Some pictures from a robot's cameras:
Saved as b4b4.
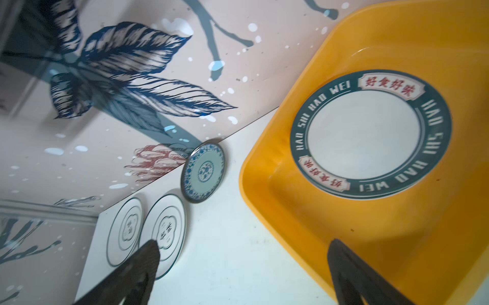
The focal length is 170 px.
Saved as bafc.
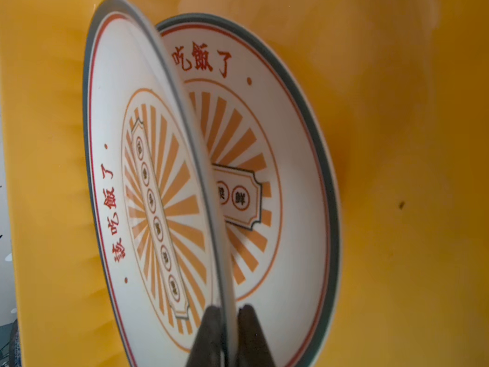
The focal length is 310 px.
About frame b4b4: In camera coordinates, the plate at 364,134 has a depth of 23.0 centimeters.
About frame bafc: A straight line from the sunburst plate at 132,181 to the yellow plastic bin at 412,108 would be 14.4 centimeters long.
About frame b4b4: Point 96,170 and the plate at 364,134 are 66.7 centimeters apart.
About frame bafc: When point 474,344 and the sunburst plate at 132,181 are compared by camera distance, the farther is the sunburst plate at 132,181.
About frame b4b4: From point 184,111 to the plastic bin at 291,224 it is 31.1 centimeters.
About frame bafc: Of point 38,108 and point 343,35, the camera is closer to point 343,35.
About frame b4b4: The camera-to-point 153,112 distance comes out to 38.5 centimeters.
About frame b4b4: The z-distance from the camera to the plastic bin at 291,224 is 26.0 centimeters.
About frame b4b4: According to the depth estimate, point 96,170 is 51.1 centimeters from the camera.
